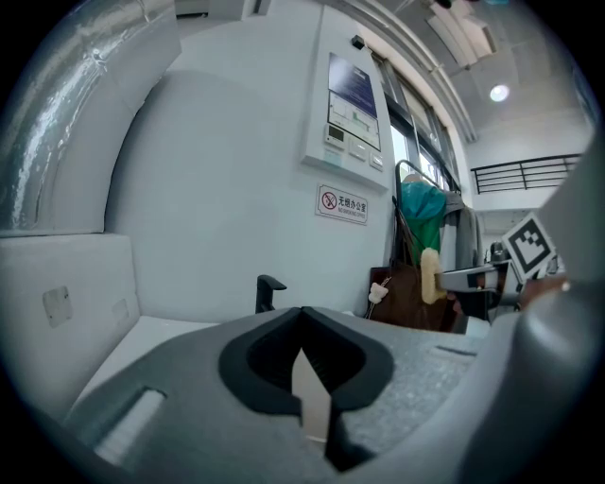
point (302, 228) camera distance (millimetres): 465
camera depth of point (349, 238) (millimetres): 542
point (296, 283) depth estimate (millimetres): 457
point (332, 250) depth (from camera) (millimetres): 511
